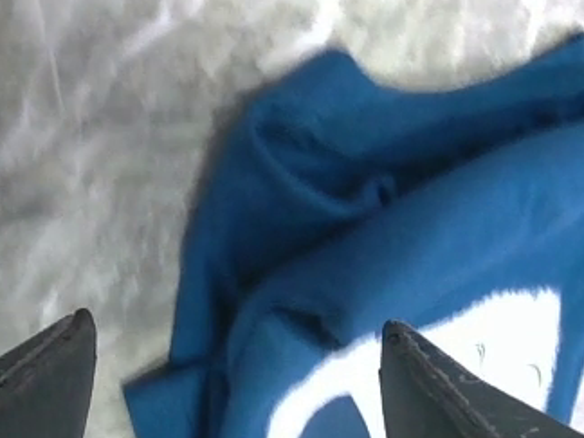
depth of pixel (73,69): 16.2 centimeters
Euclidean distance pixel (579,53) to pixel (200,269): 18.6 centimeters
pixel (346,9)–pixel (73,69) distance: 8.5 centimeters
camera-to-pixel (346,9) distance: 20.8 centimeters
distance pixel (110,325) to pixel (265,22): 9.6 centimeters
nearer of pixel (579,53) and pixel (265,22): pixel (265,22)
pixel (200,269) z distance from camera: 21.0 centimeters
pixel (110,325) depth (from camera): 20.4 centimeters
